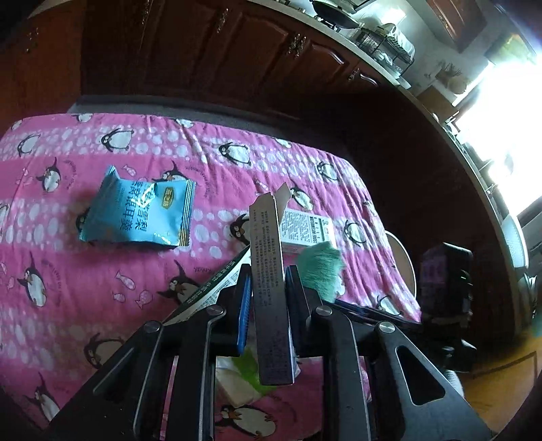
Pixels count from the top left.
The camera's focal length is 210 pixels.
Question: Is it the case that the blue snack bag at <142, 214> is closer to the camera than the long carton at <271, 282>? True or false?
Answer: false

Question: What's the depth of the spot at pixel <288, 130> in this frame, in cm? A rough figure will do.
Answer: 143 cm

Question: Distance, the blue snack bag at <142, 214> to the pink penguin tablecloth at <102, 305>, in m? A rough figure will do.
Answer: 0.10 m

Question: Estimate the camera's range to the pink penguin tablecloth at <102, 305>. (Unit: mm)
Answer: 145 mm

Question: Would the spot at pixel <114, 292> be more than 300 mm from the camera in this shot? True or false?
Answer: false

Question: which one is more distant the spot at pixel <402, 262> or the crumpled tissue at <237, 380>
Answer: the spot at pixel <402, 262>

